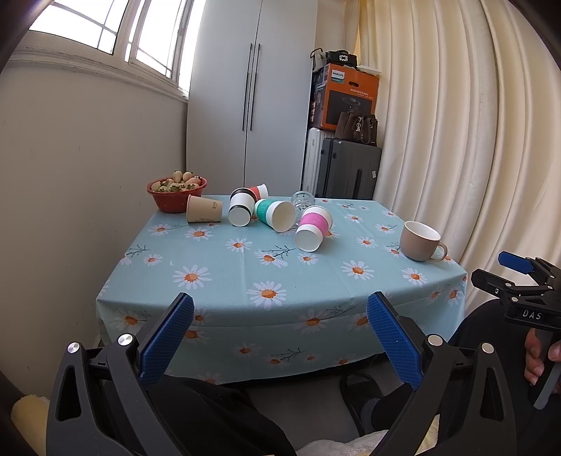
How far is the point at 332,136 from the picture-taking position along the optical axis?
1.46 m

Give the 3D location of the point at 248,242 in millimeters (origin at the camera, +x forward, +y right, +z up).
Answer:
(459, -70, -16)

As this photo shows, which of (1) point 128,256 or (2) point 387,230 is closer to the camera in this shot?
(1) point 128,256

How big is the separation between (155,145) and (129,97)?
0.42 meters

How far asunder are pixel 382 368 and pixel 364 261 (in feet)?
1.52

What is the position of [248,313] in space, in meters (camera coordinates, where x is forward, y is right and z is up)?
(0.296, -0.048, -0.113)

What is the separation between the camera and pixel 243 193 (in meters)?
0.54

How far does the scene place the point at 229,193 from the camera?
1823mm

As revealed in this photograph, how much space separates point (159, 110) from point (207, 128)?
595mm

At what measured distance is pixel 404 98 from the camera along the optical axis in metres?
1.04

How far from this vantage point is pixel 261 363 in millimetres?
367

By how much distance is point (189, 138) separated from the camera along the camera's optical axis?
5.028 ft

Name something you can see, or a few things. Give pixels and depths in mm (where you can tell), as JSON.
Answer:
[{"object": "beige mug", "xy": [419, 240], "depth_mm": 409}, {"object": "clear glass", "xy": [301, 202]}, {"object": "plain brown cup", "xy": [205, 209], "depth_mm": 494}, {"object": "curtain", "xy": [456, 122]}, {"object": "teal-banded cup", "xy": [274, 213], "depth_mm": 482}, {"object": "daisy tablecloth", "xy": [244, 280], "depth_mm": 348}]

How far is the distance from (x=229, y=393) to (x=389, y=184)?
4.923 ft

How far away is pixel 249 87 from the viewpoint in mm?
1425

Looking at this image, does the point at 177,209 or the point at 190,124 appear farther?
the point at 190,124

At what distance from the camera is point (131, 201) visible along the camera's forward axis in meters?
0.81
